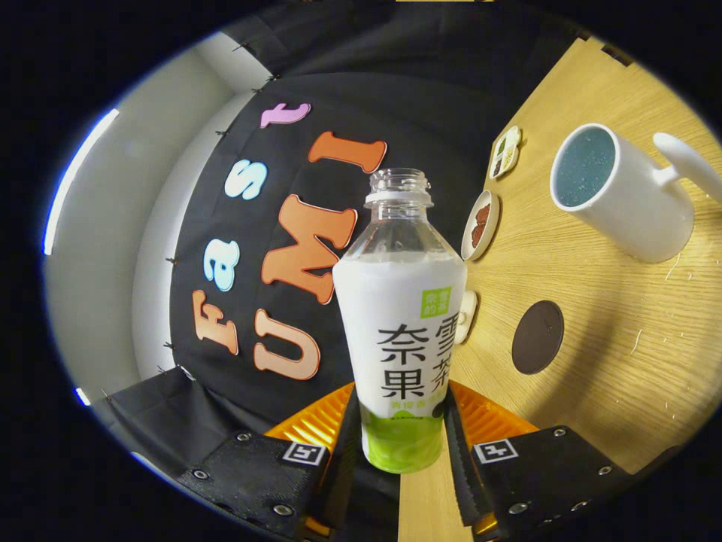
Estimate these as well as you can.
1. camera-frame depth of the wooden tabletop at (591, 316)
I'd say 121 millimetres.
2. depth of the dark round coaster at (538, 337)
I'd say 186 millimetres.
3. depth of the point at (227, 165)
I'd say 978 millimetres.
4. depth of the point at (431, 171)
I'd say 734 millimetres.
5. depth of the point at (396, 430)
I'd say 99 millimetres.
